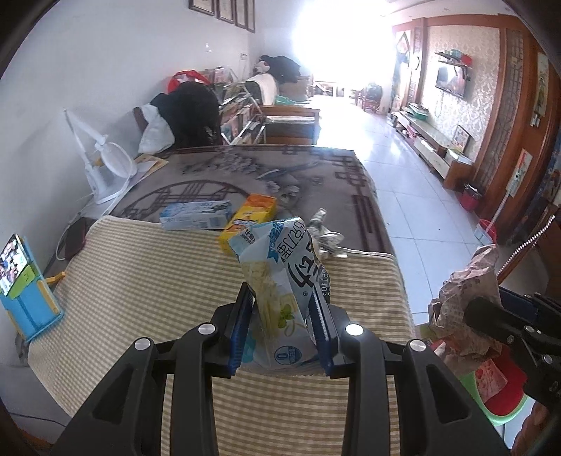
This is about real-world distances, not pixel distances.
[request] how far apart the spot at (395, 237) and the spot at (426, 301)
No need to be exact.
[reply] About 52 centimetres
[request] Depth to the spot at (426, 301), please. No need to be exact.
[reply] About 104 centimetres
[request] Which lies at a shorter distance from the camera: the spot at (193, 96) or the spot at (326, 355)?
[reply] The spot at (326, 355)
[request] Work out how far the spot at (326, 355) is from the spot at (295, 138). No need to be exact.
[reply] About 214 centimetres
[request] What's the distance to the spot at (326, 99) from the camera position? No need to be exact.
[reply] About 440 centimetres
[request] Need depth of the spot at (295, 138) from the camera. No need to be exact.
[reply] About 196 centimetres
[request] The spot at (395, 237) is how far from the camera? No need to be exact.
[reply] About 139 centimetres
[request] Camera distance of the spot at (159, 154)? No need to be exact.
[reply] About 71 centimetres
